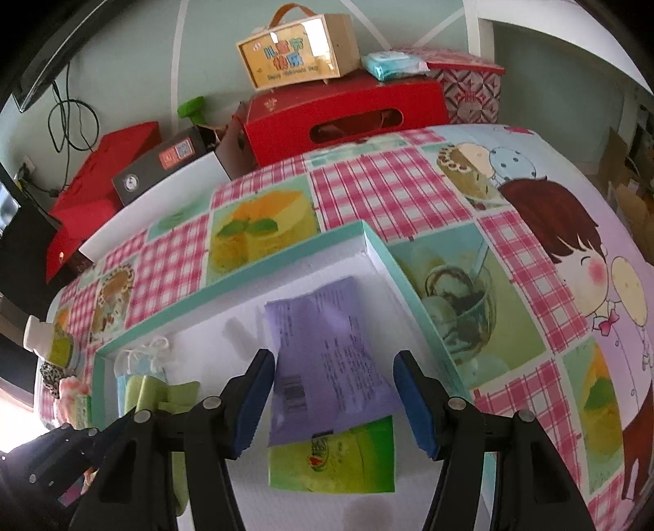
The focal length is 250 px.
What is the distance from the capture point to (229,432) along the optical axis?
0.065 m

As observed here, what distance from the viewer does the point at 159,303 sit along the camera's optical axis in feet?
0.690

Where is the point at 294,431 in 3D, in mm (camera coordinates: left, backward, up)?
(17, -100, -66)

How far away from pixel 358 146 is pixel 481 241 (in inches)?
7.08

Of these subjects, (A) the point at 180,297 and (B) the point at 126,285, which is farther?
(B) the point at 126,285

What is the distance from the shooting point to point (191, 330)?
0.179 m

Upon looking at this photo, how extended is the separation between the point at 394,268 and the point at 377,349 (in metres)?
0.047

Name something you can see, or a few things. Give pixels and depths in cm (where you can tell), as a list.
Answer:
- green tissue pack (331, 462): 9.5 cm
- tray (286, 253): 16.3 cm
- green cloth (164, 396)
- purple packet (327, 360): 11.8 cm

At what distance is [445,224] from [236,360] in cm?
18.6

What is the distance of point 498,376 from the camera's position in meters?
0.118

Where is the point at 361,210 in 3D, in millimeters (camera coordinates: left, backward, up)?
(-26, -206, 66)

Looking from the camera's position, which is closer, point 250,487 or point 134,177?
point 250,487

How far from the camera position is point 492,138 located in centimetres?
22.3

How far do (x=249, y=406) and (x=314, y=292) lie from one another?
8.3 cm

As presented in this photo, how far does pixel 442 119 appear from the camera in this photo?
0.320 m

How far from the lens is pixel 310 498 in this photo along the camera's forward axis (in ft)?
0.343

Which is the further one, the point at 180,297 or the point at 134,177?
the point at 134,177

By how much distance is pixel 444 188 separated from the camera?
0.651ft
